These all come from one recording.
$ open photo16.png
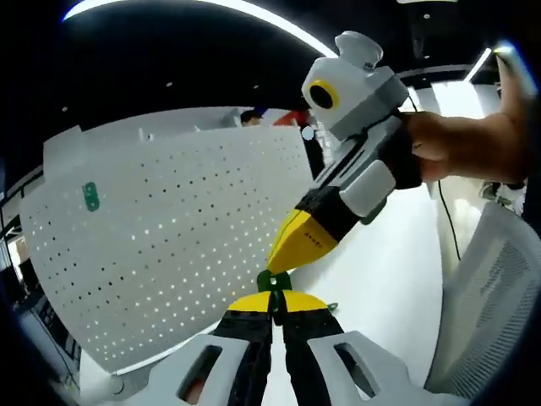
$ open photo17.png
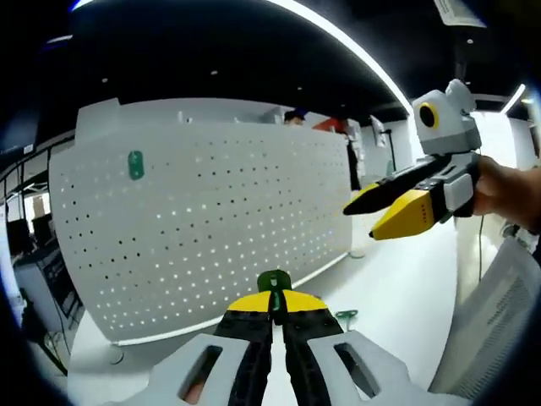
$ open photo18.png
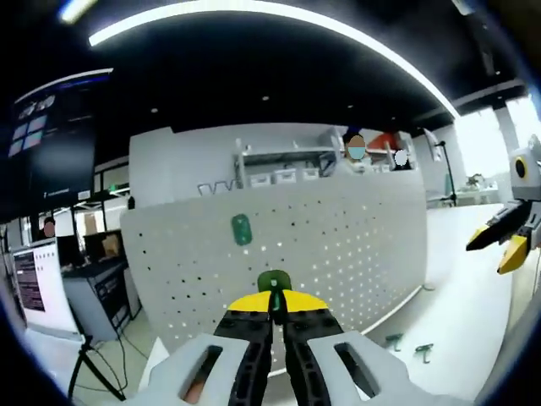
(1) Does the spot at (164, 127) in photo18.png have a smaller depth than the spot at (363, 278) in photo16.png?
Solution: No
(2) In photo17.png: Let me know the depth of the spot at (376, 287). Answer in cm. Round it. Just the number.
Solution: 33
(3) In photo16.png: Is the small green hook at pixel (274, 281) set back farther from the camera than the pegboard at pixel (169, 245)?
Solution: No
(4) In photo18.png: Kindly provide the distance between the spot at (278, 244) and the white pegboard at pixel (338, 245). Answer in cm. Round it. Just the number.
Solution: 11
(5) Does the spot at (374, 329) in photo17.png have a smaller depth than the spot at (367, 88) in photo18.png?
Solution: Yes
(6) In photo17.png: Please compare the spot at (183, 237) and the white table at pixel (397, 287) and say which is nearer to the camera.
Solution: spot at (183, 237)
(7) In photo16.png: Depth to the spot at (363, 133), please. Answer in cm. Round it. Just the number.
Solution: 12
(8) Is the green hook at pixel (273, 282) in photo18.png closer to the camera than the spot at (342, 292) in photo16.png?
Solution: Yes
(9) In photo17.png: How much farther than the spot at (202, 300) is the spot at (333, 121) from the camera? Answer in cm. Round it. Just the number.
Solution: 406
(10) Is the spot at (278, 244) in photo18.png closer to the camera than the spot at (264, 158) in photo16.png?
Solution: Yes
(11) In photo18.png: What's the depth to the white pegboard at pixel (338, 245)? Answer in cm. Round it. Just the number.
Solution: 30
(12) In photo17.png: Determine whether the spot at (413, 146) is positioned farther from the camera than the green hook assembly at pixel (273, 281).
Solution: Yes
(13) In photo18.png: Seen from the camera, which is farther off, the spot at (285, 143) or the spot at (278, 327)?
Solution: spot at (285, 143)
